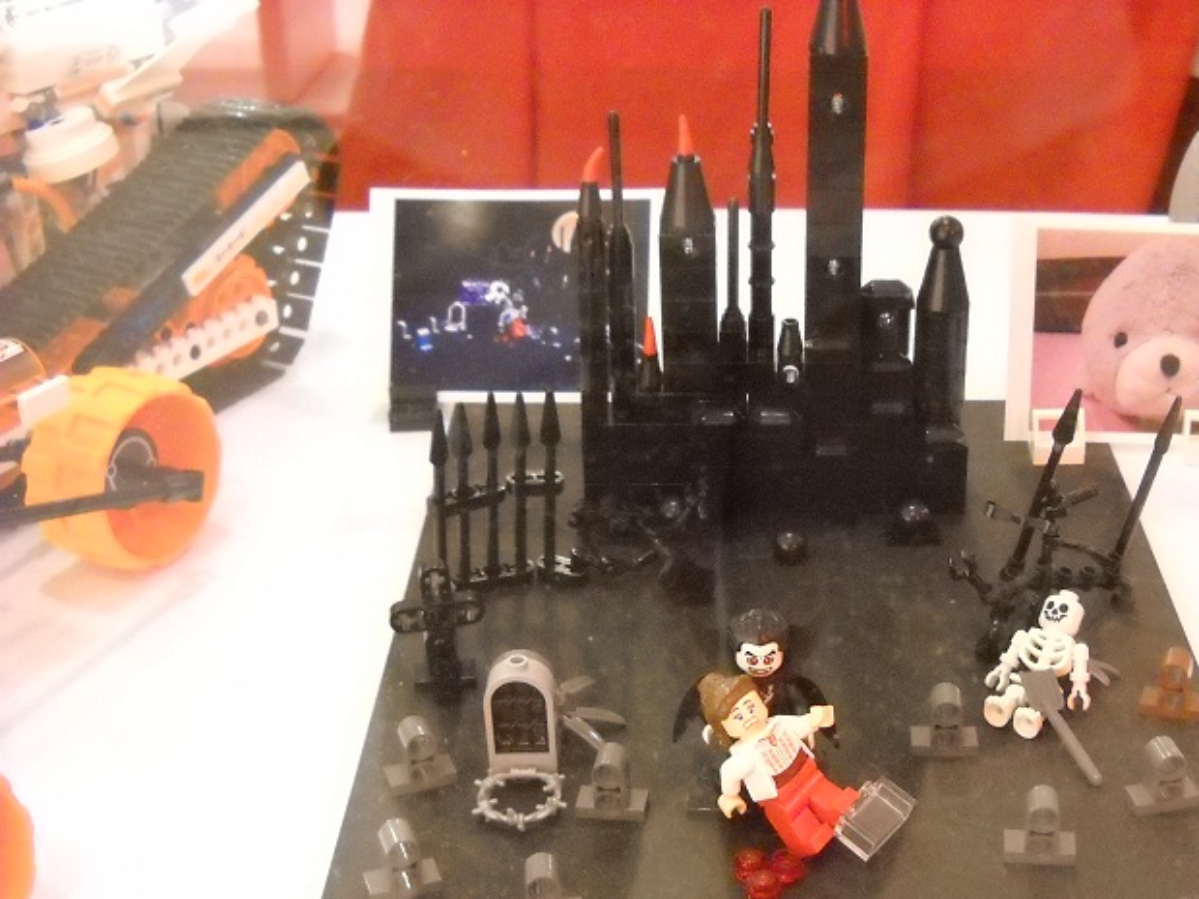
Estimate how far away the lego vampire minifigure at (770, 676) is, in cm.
41.6
